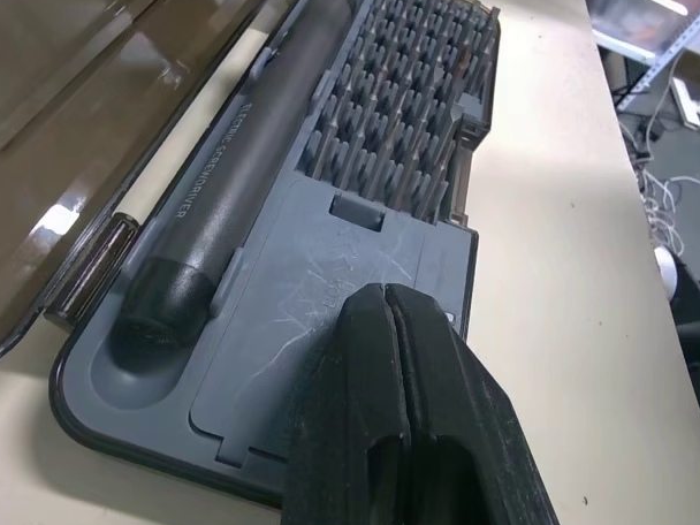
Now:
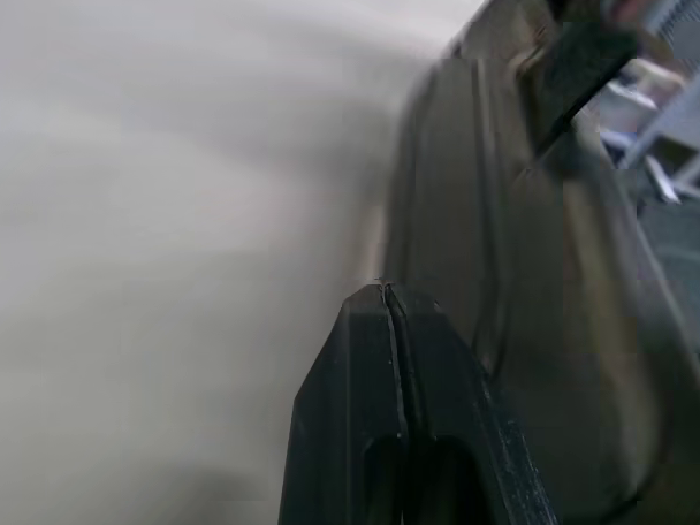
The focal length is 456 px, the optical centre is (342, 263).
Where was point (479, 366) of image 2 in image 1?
on the gripper
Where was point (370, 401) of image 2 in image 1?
on the gripper
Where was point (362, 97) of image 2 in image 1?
out of view
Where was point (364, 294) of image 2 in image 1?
on the gripper
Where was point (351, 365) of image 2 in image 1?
on the gripper
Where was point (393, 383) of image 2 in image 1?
on the gripper
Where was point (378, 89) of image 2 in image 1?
out of view
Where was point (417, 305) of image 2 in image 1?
on the gripper
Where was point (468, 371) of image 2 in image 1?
on the gripper
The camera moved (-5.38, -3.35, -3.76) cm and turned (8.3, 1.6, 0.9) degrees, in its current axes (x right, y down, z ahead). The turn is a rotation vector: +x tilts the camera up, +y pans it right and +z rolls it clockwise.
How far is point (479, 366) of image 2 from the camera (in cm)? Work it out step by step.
In image 1: it moves with the camera, so can't triangulate
Depth by eye ≈ 6.7 cm
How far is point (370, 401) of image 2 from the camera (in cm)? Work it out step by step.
In image 1: it moves with the camera, so can't triangulate
Depth by eye ≈ 6.1 cm
